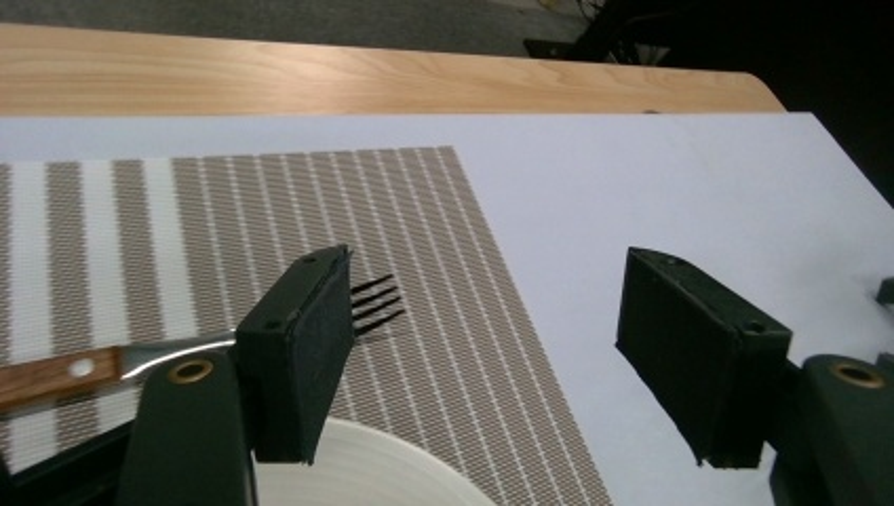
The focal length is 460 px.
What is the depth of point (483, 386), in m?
0.214
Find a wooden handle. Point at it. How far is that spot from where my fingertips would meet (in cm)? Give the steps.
Where the fingertips would meet: at (486, 283), depth: about 11.4 cm
Wooden handle: at (64, 376), depth: about 15.2 cm
Forward = object depth - fingertip depth = 15.2 - 11.4 = 3.8 cm
Right of the fingertips: about -13.8 cm
Down from the fingertips: about 3.4 cm
Straight-line distance = sqrt(forward^2 + right^2 + down^2) = sqrt(3.8^2 + (-13.8)^2 + 3.4^2) = 14.7 cm
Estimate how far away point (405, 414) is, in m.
0.195
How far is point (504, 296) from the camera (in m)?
0.243
